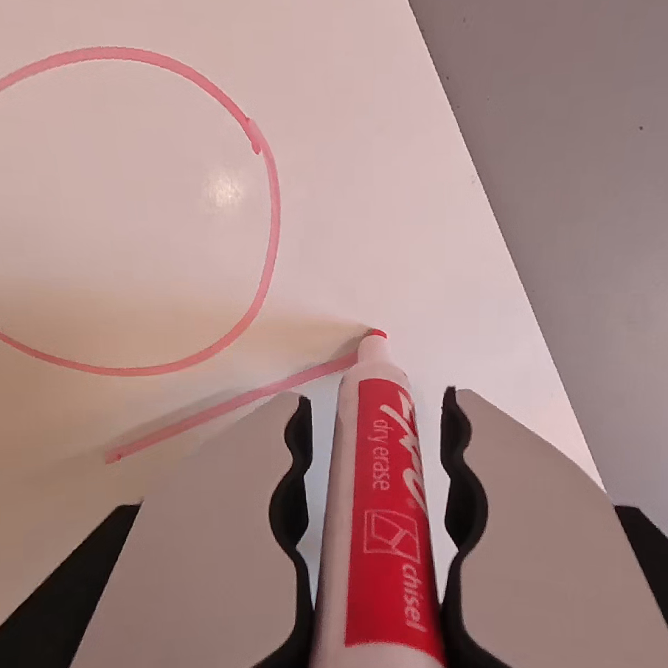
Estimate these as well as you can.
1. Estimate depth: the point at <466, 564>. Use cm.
7.7
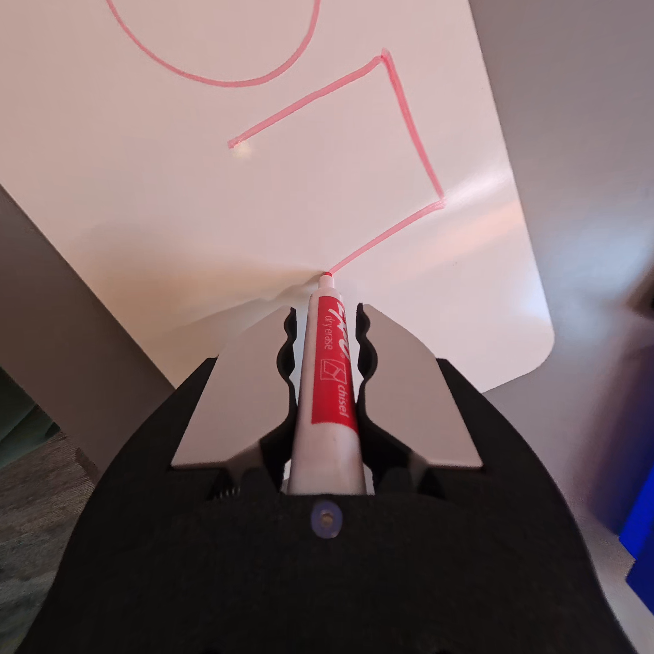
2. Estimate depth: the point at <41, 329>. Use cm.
16.3
